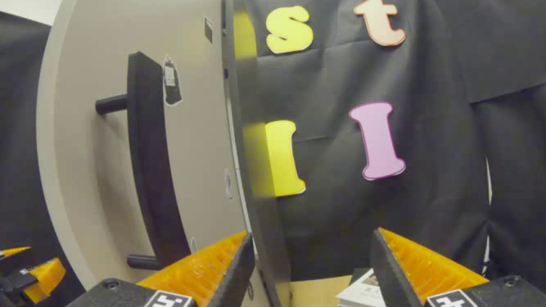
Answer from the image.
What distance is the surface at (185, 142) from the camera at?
25.5 cm
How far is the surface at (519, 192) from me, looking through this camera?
57.5 cm
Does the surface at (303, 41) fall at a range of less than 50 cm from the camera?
no
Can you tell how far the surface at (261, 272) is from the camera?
44.6 cm
